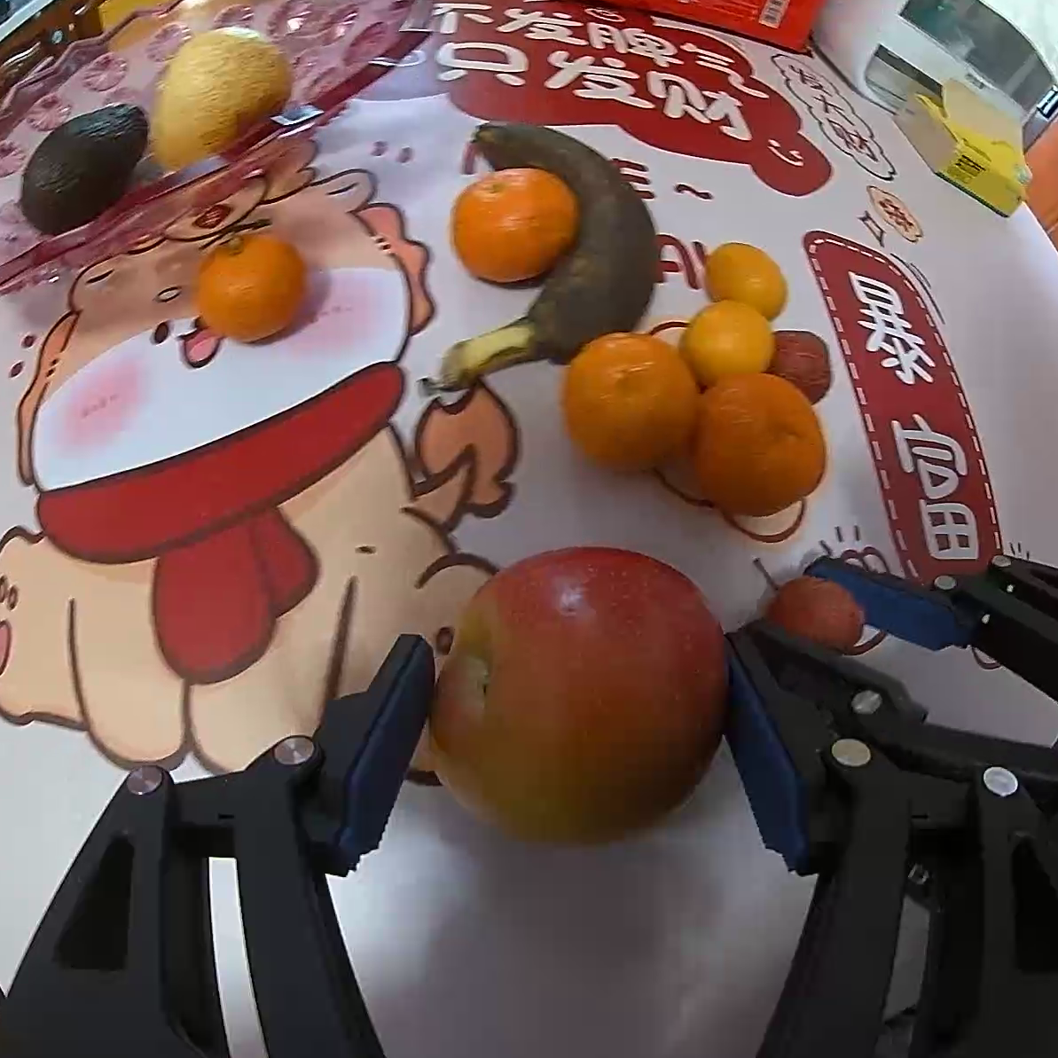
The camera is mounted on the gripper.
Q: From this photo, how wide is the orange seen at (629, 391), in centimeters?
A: approx. 4.0 centimeters
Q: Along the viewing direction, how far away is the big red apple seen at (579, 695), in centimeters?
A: approx. 9.0 centimeters
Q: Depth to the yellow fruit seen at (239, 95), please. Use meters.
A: approx. 0.135 meters
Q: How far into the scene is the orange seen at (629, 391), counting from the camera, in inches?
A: approx. 5.8 inches
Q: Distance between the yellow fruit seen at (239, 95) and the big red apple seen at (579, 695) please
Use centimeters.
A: approx. 23.1 centimeters
